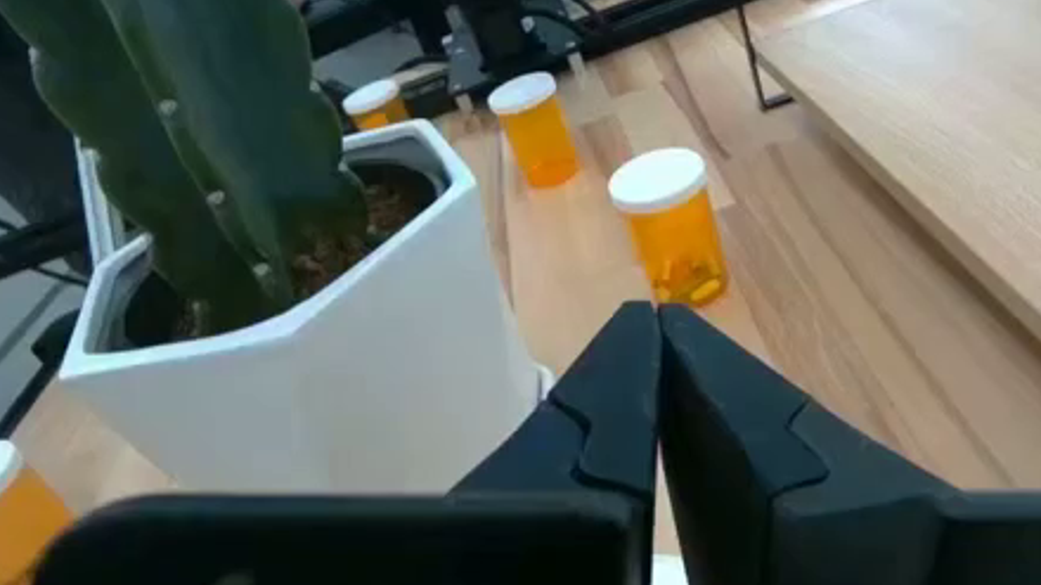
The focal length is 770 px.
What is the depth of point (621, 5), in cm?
74.1
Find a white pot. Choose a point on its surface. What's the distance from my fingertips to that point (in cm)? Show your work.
Where the fingertips would meet: at (659, 330), depth ~ 10.9 cm
White pot: at (353, 396), depth ~ 21.6 cm
Forward = object depth - fingertip depth = 21.6 - 10.9 = 10.7 cm
Right of the fingertips ~ -7.6 cm
Down from the fingertips ~ 3.7 cm
Total distance = sqrt(forward**2 + right**2 + down**2) = sqrt(10.7**2 + (-7.6)**2 + 3.7**2) = 13.6 cm
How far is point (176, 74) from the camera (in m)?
0.193
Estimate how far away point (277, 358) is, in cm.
19.6
